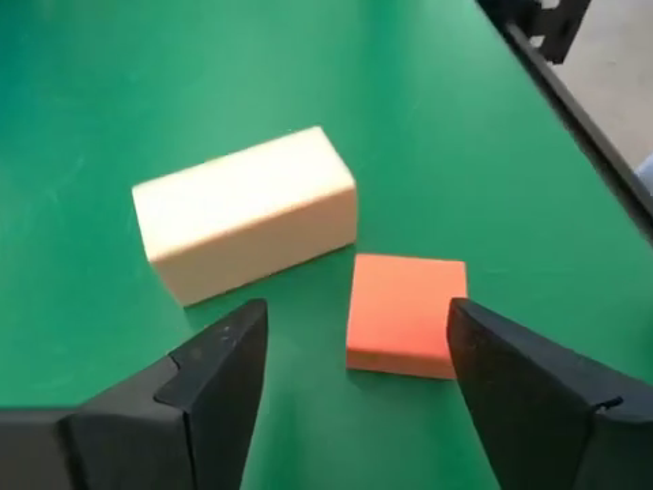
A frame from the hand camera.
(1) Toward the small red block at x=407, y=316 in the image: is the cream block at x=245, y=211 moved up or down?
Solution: down
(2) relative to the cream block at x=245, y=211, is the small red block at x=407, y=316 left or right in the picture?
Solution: right
